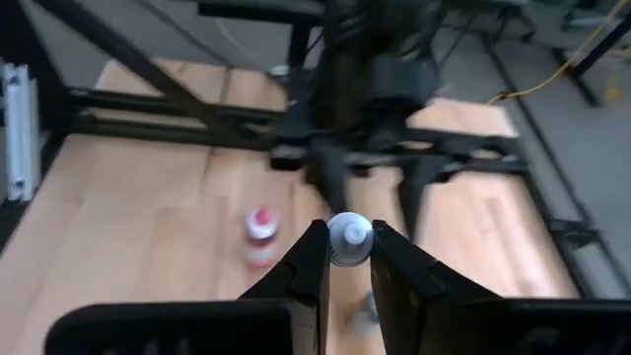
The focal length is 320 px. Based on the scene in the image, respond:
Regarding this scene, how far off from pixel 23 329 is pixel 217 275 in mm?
181

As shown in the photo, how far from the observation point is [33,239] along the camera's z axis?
0.350m

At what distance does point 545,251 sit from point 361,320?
341mm

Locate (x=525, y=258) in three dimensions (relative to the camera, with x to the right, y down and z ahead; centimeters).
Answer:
(30.4, 12.1, 47.0)

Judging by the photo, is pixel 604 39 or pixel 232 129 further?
pixel 604 39

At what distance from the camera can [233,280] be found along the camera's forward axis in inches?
14.56

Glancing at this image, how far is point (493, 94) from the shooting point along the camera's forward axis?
2.174 meters

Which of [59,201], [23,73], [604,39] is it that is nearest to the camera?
[23,73]

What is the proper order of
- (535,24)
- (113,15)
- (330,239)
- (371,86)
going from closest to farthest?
(330,239) → (371,86) → (113,15) → (535,24)

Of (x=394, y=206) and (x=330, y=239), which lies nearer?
(x=330, y=239)

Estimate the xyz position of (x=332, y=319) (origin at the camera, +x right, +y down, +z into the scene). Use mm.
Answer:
(13, 164, 368)

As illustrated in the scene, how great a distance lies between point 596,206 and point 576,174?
0.725 ft

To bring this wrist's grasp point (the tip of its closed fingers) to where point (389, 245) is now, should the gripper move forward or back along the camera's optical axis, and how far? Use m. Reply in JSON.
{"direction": "back", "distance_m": 0.026}

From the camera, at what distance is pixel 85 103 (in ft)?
1.476

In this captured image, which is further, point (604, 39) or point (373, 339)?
point (604, 39)

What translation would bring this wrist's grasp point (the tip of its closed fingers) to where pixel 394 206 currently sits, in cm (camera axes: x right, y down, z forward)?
(9.9, 2.5, 36.8)

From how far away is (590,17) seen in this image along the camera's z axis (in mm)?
2923

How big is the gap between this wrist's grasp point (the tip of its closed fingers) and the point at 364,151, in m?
0.173

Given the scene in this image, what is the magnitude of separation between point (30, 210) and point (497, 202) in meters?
0.647

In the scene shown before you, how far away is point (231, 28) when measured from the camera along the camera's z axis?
76.63 inches

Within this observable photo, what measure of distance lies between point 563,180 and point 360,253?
220.0 cm

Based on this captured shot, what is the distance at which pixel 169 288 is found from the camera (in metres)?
0.350

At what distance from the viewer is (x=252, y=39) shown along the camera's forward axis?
6.299 feet

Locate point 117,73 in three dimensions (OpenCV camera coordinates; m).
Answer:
(-0.329, -0.168, 0.509)

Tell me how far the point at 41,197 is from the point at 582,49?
361.4cm

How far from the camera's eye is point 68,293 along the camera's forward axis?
327 mm

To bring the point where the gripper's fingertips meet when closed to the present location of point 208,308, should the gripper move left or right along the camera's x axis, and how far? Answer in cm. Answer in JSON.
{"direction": "left", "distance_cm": 2.3}
